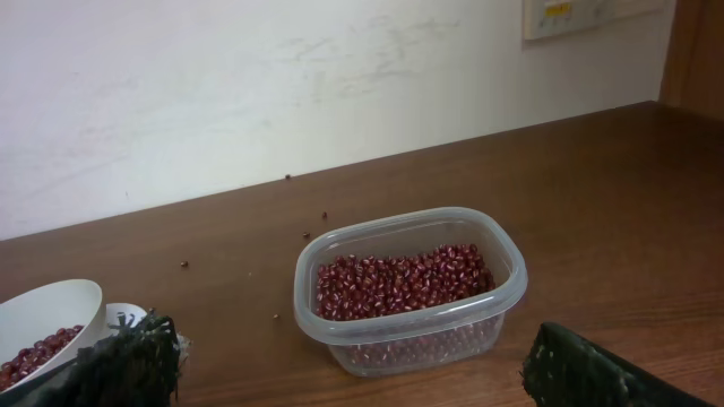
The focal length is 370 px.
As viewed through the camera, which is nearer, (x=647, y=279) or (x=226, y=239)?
(x=647, y=279)

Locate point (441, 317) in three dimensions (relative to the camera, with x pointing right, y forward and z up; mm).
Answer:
(50, 221, -69)

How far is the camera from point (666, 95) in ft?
2.029

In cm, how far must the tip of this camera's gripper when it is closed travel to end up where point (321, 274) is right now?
20.9

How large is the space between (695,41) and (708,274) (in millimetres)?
463

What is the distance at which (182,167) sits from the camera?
1.990 ft

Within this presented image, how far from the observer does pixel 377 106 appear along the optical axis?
590mm

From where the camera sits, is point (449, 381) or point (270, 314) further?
point (270, 314)

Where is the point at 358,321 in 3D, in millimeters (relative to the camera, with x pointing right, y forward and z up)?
(0, 227, -73)

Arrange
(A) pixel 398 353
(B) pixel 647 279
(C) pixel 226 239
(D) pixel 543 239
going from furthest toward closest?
(C) pixel 226 239
(D) pixel 543 239
(B) pixel 647 279
(A) pixel 398 353

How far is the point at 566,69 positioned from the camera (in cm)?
59.3

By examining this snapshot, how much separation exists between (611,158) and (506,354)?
0.359 metres

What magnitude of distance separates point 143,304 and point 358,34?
0.451 metres

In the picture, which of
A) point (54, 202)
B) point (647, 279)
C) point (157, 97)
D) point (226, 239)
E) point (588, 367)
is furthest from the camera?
point (54, 202)

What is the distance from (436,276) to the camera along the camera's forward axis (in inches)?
11.73

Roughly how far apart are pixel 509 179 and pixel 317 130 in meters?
0.303

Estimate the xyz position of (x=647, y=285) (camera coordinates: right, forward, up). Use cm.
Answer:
(23.7, 29.9, -6.8)

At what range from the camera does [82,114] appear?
0.551m

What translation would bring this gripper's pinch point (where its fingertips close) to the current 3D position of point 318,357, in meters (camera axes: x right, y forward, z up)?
(-0.033, 0.203, -0.091)

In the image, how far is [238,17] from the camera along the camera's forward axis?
511mm

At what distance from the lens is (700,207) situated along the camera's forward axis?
37.1 cm

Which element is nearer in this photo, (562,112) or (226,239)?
(226,239)

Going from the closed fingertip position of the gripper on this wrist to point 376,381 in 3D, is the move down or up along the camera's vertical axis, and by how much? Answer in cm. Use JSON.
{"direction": "down", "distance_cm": 9.7}

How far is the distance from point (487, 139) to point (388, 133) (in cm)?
16.7

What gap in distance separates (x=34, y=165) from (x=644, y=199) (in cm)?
85.2

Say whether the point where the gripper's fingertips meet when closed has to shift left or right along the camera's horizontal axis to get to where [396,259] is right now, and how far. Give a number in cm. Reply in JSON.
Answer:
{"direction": "right", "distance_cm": 3.3}

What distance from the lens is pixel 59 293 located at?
307 millimetres
